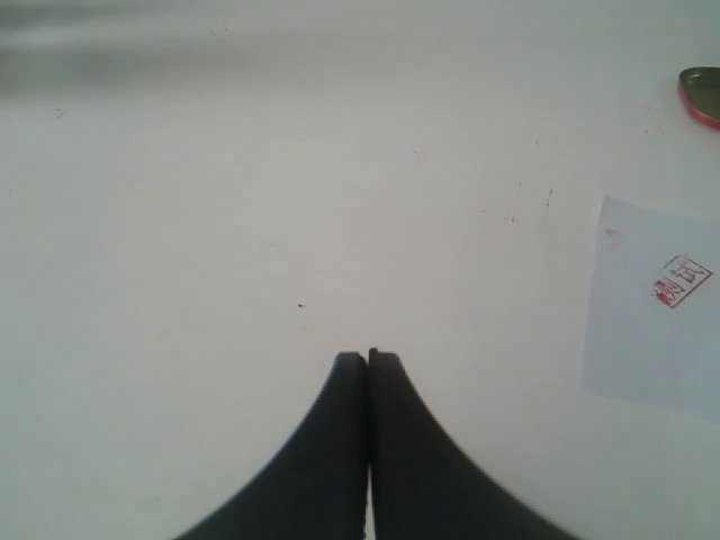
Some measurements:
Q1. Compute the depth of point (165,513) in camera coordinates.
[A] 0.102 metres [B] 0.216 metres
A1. [B] 0.216 metres

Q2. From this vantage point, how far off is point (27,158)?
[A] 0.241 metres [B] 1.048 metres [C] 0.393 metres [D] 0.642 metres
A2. [C] 0.393 metres

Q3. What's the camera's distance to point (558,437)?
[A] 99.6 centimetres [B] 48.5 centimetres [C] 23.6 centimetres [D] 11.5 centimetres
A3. [C] 23.6 centimetres

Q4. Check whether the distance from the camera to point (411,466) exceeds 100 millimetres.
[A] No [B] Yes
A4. [A] No

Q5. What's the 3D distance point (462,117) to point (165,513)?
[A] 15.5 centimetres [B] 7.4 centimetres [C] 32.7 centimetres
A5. [C] 32.7 centimetres

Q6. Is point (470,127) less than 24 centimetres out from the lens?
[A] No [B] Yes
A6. [A] No

